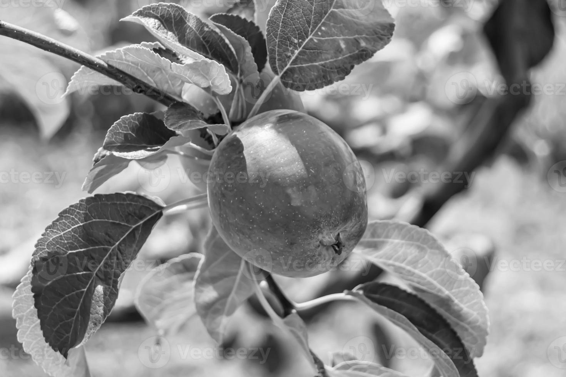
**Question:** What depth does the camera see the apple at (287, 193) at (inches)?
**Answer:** 11.5

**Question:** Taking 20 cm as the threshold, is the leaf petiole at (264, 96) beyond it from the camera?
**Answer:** Yes

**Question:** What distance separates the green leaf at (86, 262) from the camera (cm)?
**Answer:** 30.6

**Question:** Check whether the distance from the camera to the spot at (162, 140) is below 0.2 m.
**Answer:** No

